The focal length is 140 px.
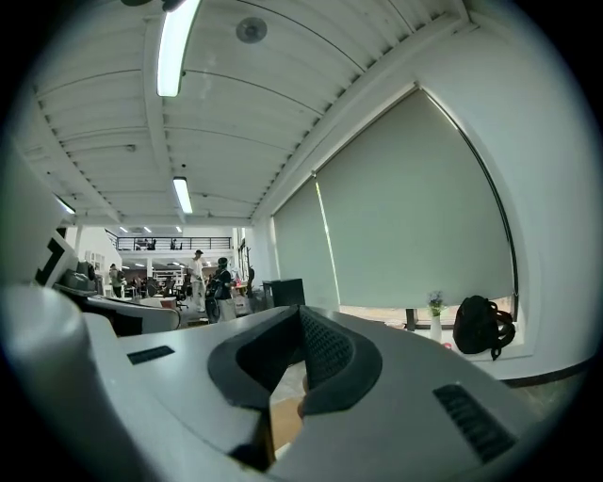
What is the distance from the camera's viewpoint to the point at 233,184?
2463mm

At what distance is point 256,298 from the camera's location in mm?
2438

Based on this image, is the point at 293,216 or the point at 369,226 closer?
the point at 369,226

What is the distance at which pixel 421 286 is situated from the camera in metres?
0.912

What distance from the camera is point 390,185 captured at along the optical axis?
1136 millimetres

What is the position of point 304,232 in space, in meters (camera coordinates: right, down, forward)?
(0.044, -0.094, 2.305)

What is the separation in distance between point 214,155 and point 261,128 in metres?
0.809

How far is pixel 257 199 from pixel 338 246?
232.5 cm

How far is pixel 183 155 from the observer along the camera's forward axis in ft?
4.889

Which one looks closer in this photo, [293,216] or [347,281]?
[347,281]

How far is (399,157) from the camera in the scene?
1036 mm

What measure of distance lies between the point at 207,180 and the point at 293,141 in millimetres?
1624

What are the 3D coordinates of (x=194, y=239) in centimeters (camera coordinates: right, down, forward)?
(-523.1, 8.8, 595.1)

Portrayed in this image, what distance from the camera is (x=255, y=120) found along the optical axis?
1.365 meters

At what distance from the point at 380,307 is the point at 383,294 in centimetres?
14.9

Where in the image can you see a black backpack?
[482, 325]

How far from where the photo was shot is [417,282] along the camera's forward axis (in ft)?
3.090

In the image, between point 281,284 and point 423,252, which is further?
point 281,284
